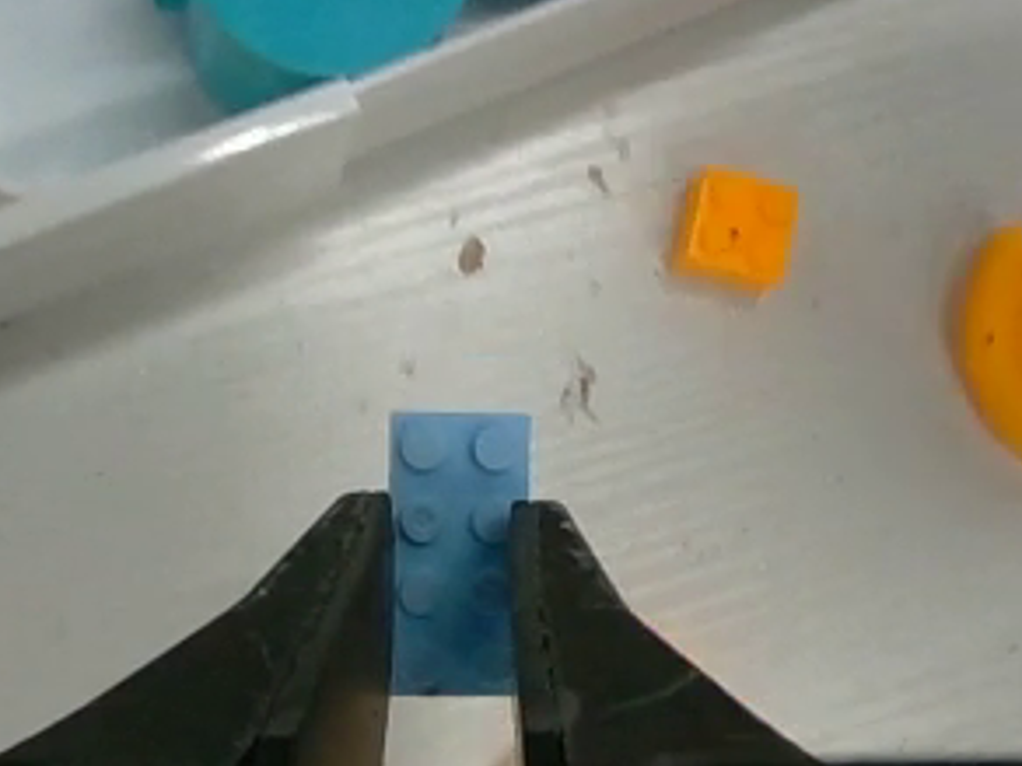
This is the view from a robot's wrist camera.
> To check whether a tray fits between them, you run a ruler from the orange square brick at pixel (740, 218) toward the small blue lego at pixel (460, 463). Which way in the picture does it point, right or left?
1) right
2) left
2) left
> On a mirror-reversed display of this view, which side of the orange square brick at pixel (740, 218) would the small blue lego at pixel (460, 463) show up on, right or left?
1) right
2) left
1) right
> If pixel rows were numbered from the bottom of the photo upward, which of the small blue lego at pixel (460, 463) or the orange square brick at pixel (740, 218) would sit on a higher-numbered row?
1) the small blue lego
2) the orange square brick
2) the orange square brick
